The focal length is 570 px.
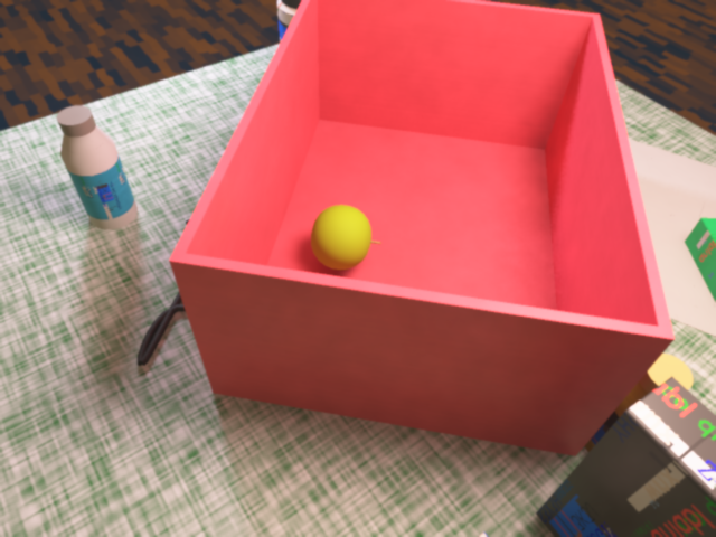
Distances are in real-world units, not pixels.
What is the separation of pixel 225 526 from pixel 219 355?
0.402ft

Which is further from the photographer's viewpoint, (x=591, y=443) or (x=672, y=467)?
(x=591, y=443)

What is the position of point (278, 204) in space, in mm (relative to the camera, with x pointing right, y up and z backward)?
(-81, 65, -571)

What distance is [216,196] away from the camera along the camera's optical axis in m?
0.390

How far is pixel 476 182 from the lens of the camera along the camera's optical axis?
65.7 cm

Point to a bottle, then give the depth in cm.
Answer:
[95,170], 53.5 cm

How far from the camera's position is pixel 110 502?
16.40 inches

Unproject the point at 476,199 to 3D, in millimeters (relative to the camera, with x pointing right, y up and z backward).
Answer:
(133, 77, -638)

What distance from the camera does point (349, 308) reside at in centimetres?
35.2

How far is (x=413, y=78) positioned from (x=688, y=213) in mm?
348

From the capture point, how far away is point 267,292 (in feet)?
1.162

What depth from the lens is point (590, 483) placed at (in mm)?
347

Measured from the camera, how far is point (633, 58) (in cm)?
244.8

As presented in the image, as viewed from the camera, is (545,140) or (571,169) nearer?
(571,169)

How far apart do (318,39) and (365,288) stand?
411 millimetres

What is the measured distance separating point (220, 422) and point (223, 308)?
131mm

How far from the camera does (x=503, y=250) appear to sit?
0.590 metres

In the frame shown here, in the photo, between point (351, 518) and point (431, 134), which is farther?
point (431, 134)
